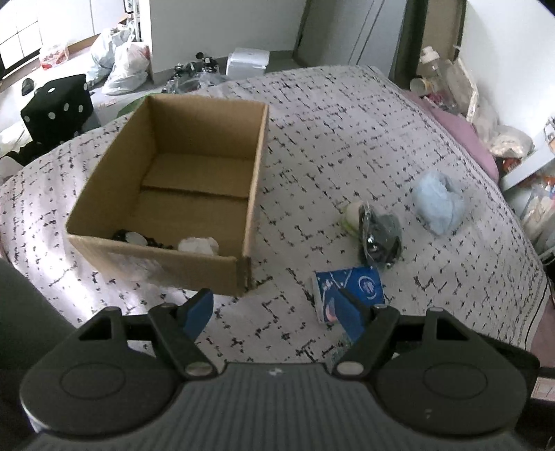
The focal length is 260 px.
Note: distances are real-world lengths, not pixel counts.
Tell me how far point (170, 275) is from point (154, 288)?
0.06 meters

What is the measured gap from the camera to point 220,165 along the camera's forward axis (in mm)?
330

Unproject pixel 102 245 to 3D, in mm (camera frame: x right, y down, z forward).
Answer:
(-128, 10, 161)

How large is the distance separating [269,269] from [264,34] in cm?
152.8

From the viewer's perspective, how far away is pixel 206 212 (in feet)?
0.97

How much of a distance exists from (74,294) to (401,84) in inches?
36.13

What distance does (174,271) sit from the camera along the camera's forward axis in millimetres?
189

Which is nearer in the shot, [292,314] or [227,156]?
[292,314]

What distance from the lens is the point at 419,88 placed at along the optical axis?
2.079ft

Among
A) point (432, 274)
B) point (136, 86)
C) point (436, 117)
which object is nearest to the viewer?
point (432, 274)

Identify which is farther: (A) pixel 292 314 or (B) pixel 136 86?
(B) pixel 136 86

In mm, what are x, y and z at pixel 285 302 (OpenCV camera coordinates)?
(11, 72, 255)

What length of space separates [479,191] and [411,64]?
0.47 meters

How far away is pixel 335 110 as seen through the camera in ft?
1.45

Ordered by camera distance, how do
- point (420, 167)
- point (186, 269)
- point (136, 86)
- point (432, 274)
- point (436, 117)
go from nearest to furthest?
point (186, 269) → point (432, 274) → point (420, 167) → point (436, 117) → point (136, 86)

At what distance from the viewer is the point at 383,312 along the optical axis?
90 millimetres

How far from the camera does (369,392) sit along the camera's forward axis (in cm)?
4.9

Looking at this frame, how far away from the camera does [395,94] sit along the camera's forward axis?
0.51 m

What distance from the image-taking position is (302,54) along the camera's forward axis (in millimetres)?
1395

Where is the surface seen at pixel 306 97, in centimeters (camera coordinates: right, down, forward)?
(6.2, -25.8, 44.8)

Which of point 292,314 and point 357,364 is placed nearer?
point 357,364

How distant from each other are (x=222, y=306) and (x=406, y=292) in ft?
0.70

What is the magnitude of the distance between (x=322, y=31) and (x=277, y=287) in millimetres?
1555
